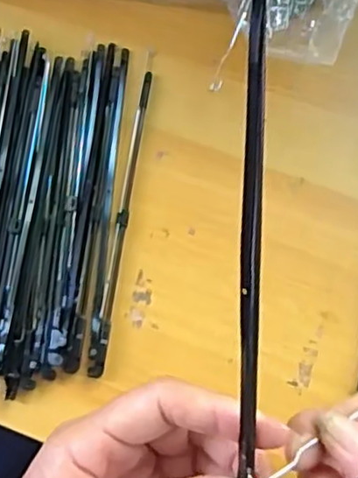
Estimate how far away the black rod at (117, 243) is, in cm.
35.0
